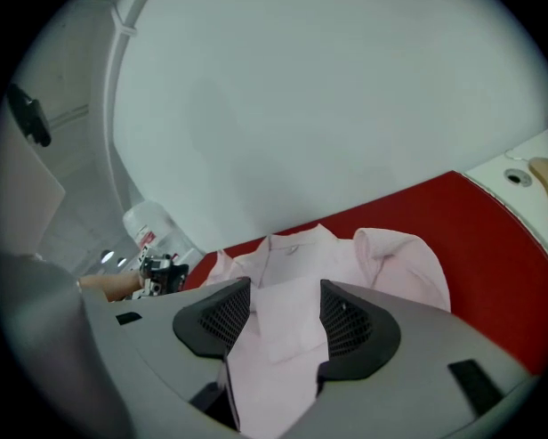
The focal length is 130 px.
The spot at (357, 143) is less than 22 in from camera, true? Yes
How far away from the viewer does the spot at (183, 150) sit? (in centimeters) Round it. 43 cm
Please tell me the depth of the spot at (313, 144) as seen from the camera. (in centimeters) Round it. 27 cm
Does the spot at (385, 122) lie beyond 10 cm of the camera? Yes
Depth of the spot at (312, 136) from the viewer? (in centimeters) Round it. 26 cm
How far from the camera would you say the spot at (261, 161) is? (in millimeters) 342 mm
